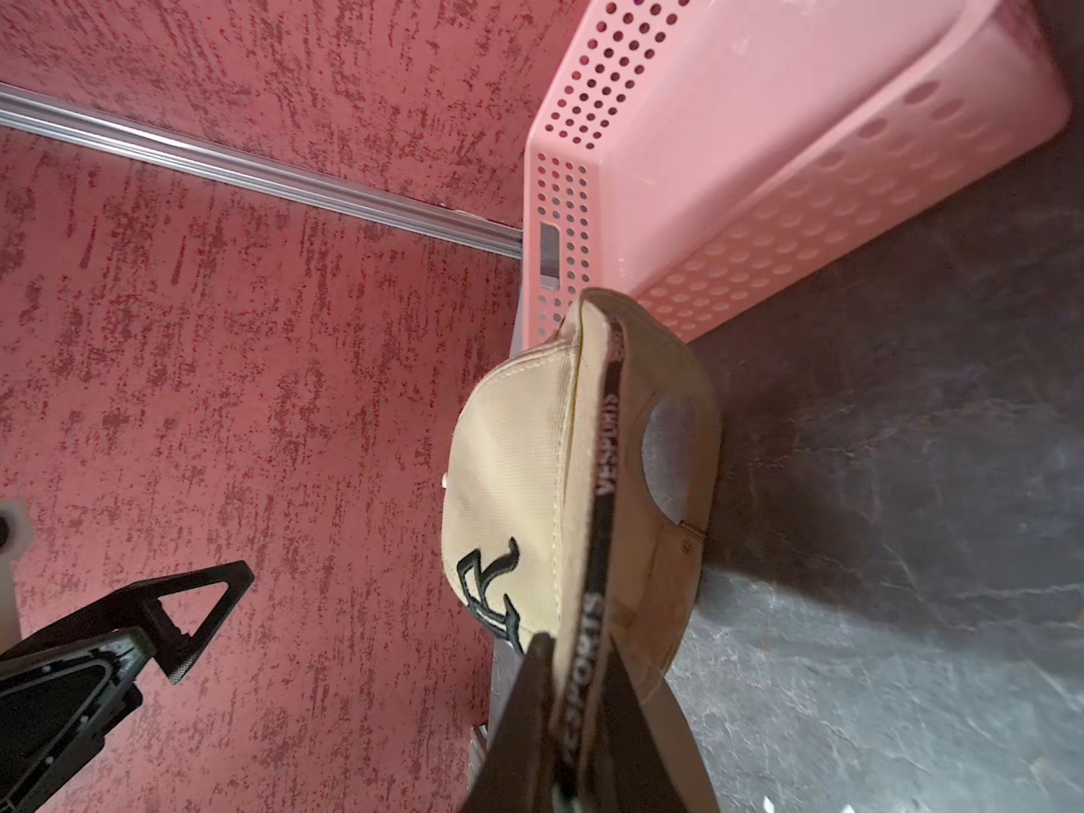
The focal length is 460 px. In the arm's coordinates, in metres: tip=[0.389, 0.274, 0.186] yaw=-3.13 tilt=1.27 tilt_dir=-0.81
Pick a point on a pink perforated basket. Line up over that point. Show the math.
Pink perforated basket: pixel (743, 133)
Spot straight below the gripper: (1008, 618)
Gap right in the picture ≈ -0.069 m
Gap up in the picture ≈ 0.263 m
Picture right, in the arm's axes = (cos(yaw), sin(yaw)) = (cos(-3.13), sin(-3.13)) = (-1.000, -0.012)
Picture up, in the arm's axes = (-sin(yaw), cos(yaw)) = (0.012, -1.000)
Move = gap right × picture right + gap up × picture up = -0.069 × (-1.000, -0.012) + 0.263 × (0.012, -1.000) = (0.072, -0.262) m
Target = tip + move = (0.389, 0.274) + (0.072, -0.262) = (0.461, 0.012) m
Distance to move = √(0.072² + (-0.262)²) = 0.272 m
Lined up before moving (within 0.02 m)? 0.272 ≥ 0.02, so no
